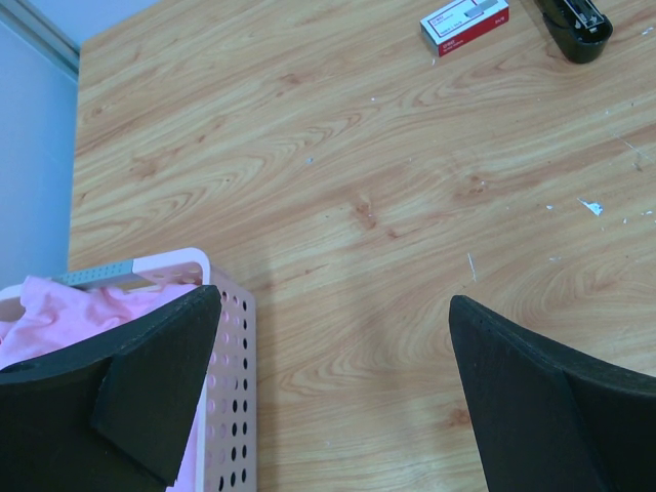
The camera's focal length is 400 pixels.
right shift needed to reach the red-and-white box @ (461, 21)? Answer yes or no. Yes
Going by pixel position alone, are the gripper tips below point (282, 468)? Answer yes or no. No
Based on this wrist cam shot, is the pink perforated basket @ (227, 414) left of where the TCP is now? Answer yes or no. Yes
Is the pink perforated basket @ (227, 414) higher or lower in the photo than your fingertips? Lower
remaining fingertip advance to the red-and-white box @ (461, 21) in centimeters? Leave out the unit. 30.6
